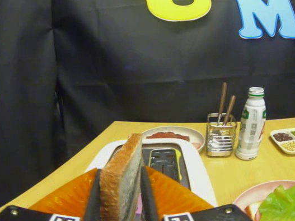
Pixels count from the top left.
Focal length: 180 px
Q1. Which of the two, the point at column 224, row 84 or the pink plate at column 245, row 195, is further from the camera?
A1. point at column 224, row 84

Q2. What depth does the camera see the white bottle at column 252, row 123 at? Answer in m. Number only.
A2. 0.375

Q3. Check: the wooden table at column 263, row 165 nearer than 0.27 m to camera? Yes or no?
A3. No

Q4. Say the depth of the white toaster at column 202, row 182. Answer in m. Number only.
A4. 0.146

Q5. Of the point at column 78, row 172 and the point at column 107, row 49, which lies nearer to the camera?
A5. point at column 78, row 172

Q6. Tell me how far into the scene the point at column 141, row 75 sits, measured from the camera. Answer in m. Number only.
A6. 0.704

